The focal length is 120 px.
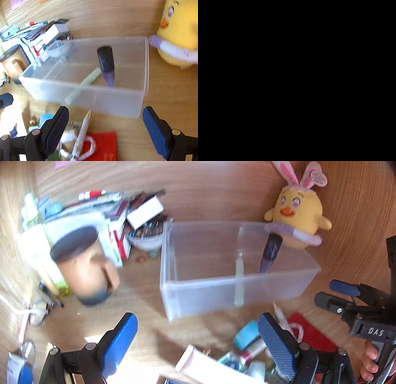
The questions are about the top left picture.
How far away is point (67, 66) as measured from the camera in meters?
0.35

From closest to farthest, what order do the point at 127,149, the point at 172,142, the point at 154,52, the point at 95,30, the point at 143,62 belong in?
the point at 172,142
the point at 127,149
the point at 143,62
the point at 154,52
the point at 95,30

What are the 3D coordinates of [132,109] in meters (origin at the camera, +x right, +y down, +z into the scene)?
(0.051, 0.045, 0.174)

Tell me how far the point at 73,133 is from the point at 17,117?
191 mm

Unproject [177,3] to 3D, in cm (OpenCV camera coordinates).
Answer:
(16.1, -16.0, 16.4)

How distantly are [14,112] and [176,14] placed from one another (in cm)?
45.5

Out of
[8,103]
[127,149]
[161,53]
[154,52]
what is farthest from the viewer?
[154,52]

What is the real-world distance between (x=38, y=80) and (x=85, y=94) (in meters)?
0.10

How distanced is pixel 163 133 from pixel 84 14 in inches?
15.41

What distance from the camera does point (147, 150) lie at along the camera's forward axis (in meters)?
0.14

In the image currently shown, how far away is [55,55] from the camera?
32.6cm

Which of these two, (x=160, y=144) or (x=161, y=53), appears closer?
(x=160, y=144)

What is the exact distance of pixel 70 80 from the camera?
0.30 meters

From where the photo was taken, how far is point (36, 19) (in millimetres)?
390

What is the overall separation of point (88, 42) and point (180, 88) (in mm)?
245

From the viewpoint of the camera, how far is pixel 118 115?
0.20 metres

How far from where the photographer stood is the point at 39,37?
356 millimetres

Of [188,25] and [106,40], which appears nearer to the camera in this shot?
[188,25]

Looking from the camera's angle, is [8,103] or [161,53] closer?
[8,103]

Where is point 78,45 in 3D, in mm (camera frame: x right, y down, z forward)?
(-56, -95, 309)

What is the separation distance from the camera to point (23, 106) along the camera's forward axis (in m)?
0.27

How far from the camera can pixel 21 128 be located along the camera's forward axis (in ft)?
0.70

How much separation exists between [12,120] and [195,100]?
0.43 m
